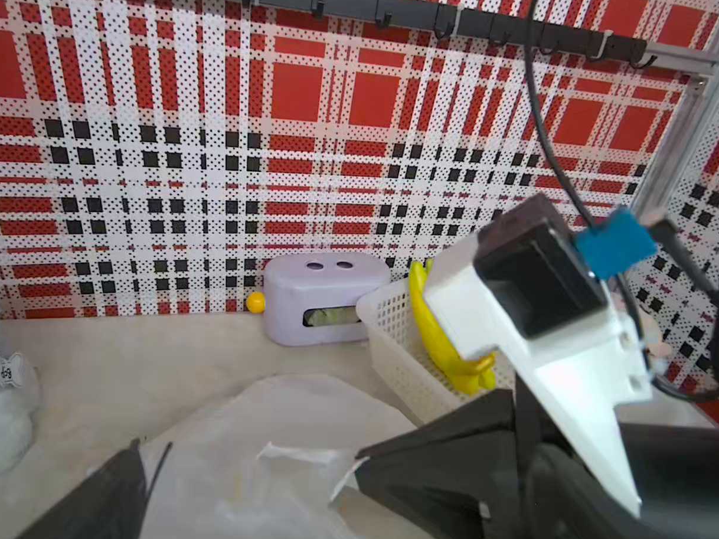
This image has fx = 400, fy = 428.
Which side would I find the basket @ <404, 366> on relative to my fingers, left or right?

right

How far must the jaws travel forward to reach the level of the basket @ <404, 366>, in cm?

32 cm

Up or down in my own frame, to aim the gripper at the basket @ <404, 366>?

down

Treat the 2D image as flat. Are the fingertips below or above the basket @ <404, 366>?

below

